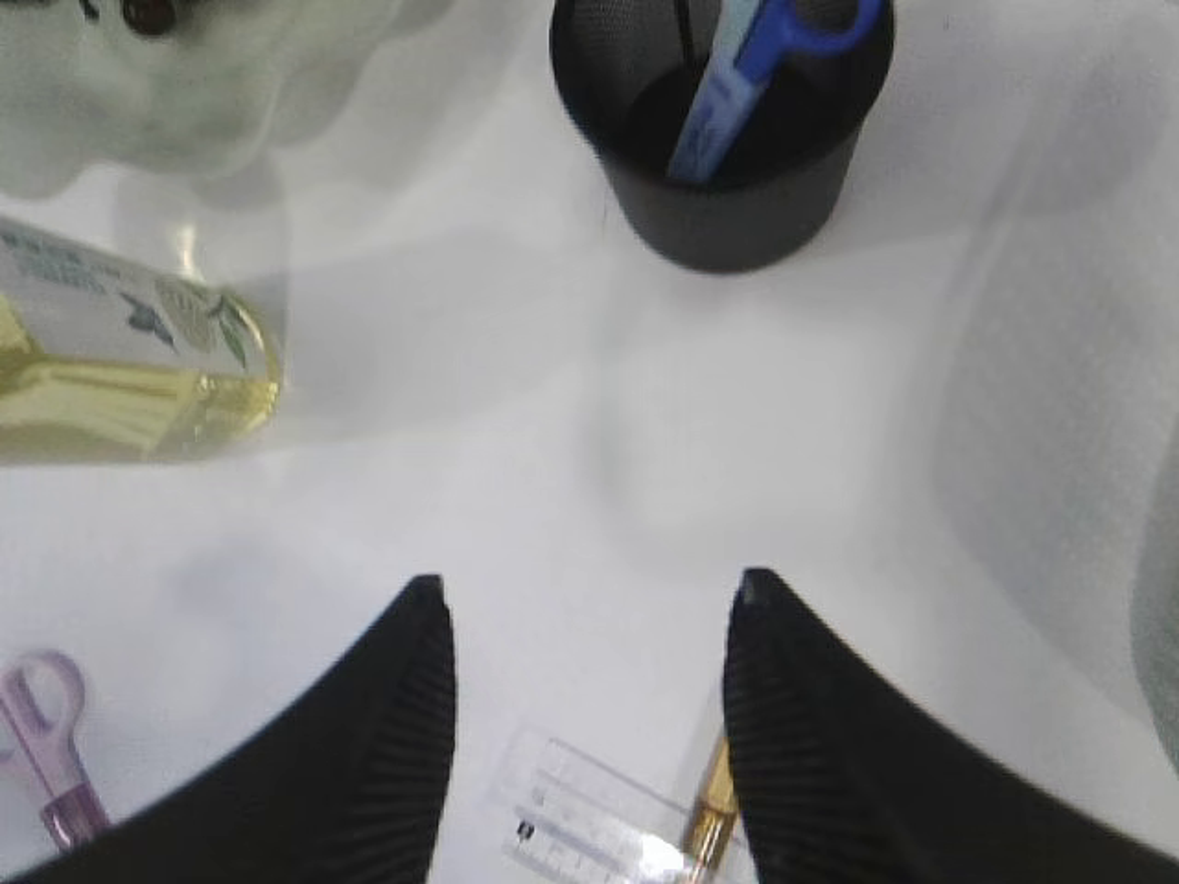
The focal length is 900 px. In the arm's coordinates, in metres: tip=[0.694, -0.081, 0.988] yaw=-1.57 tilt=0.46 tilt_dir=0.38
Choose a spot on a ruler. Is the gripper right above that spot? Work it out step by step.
Ruler: at (579, 824)
Spot straight below the gripper: (673, 478)
Error right in the image ≈ -0.031 m
Error up in the image ≈ -0.116 m
Image right, in the arm's axes = (cos(yaw), sin(yaw)) = (cos(-1.57), sin(-1.57)) = (0.001, -1.000)
Image up, in the arm's axes = (-sin(yaw), cos(yaw)) = (1.000, 0.001)
Move = error right × image right + error up × image up = -0.031 × (0.001, -1.000) + (-0.116) × (1.000, 0.001) = (-0.116, 0.031) m
New position = tip + move = (0.694, -0.081) + (-0.116, 0.031) = (0.578, -0.050) m
Length of the move = √((-0.116)² + 0.031²) = 0.120 m
Lined up (within 0.02 m)? 0.120 ≥ 0.02, so no
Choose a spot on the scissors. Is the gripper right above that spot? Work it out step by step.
Scissors: at (43, 759)
Spot straight below the gripper: (673, 478)
Error right in the image ≈ -0.234 m
Error up in the image ≈ -0.107 m
Image right, in the arm's axes = (cos(yaw), sin(yaw)) = (cos(-1.57), sin(-1.57)) = (0.001, -1.000)
Image up, in the arm's axes = (-sin(yaw), cos(yaw)) = (1.000, 0.001)
Move = error right × image right + error up × image up = -0.234 × (0.001, -1.000) + (-0.107) × (1.000, 0.001) = (-0.107, 0.234) m
New position = tip + move = (0.694, -0.081) + (-0.107, 0.234) = (0.587, 0.153) m
Length of the move = √((-0.107)² + 0.234²) = 0.257 m
Lined up (within 0.02 m)? 0.257 ≥ 0.02, so no
